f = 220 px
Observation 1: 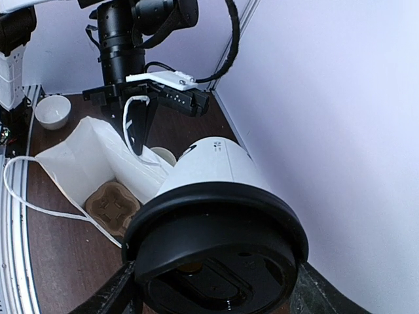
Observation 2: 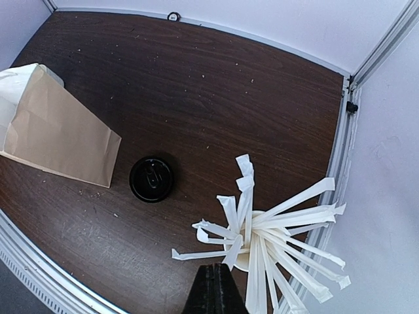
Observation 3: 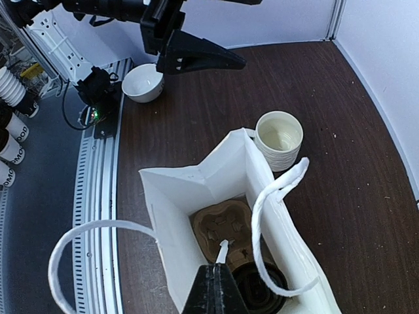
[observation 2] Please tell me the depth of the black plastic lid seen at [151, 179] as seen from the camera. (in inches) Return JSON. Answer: {"answer_in": 16.5}
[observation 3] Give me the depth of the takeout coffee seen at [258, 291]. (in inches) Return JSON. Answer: {"answer_in": 9.9}
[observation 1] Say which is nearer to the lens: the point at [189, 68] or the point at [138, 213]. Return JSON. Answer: {"answer": "point at [138, 213]"}
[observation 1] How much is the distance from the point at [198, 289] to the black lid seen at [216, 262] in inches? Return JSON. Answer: {"answer_in": 0.8}
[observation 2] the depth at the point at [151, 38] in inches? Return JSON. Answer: {"answer_in": 21.0}
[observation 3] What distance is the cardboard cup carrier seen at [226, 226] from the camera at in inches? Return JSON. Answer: {"answer_in": 15.9}
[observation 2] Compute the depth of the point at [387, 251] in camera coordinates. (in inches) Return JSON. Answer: {"answer_in": 8.8}
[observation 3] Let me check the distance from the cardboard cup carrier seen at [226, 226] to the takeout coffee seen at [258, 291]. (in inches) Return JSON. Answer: {"answer_in": 6.4}
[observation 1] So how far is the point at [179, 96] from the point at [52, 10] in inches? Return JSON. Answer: {"answer_in": 24.2}
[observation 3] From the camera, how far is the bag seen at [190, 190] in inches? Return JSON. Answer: {"answer_in": 9.8}
